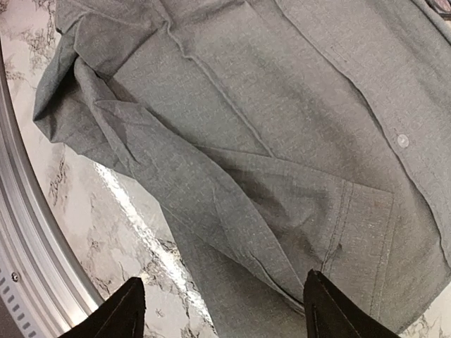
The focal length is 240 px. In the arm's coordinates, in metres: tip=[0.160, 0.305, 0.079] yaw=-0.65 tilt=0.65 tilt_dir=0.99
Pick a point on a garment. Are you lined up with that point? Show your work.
Garment: pixel (282, 126)
Spot straight below the gripper: (226, 261)
Gap right in the image ≈ 0.042 m
Gap up in the image ≈ 0.095 m
Image right, in the arm's axes = (cos(yaw), sin(yaw)) = (cos(-0.65), sin(-0.65)) = (0.796, -0.605)
Image up, in the arm's axes = (-sin(yaw), cos(yaw)) = (0.605, 0.796)
Move = gap right × image right + gap up × image up = 0.042 × (0.796, -0.605) + 0.095 × (0.605, 0.796) = (0.091, 0.050) m
New position = tip + move = (0.160, 0.305) + (0.091, 0.050) = (0.251, 0.355) m
Distance to move = √(0.091² + 0.050²) = 0.104 m
Lined up (within 0.02 m)? 0.104 ≥ 0.02, so no
